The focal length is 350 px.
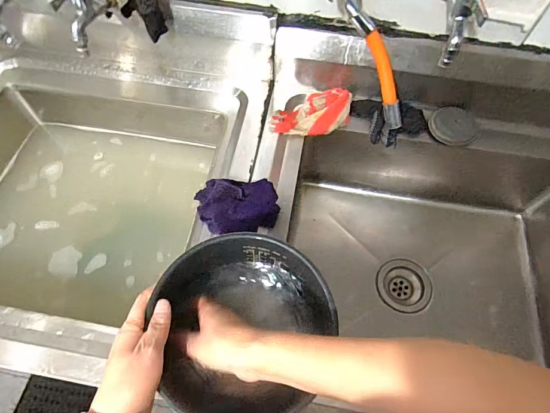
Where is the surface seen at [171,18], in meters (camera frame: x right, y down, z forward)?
(-0.186, -0.339, 0.648)

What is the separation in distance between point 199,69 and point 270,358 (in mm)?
587

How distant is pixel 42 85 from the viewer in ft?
2.609

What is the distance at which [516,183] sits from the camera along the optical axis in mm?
771

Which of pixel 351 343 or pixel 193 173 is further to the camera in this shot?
pixel 193 173

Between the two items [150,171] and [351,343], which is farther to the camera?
[150,171]

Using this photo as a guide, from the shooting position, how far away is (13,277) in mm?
621

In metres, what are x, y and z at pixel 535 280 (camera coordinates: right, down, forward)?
(0.519, 0.148, 0.696)

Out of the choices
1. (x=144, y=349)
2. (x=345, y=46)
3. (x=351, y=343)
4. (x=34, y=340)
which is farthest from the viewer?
(x=345, y=46)

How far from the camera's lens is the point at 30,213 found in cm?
69.8

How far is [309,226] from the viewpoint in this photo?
0.774m

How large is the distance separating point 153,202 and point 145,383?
17.73 inches

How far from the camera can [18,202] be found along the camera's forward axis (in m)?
0.711

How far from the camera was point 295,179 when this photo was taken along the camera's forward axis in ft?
1.966

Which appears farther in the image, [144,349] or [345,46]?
[345,46]

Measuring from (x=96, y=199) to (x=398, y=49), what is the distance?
0.636m

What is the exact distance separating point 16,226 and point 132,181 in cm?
22.7

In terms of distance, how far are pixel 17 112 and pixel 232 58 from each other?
0.484 metres

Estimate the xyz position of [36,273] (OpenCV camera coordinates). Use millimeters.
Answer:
(-421, 118, 626)

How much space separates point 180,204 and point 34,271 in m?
0.278

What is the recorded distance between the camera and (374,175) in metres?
0.766

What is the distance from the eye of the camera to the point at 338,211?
2.669 feet

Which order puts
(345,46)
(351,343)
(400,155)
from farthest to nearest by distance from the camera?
(400,155)
(345,46)
(351,343)
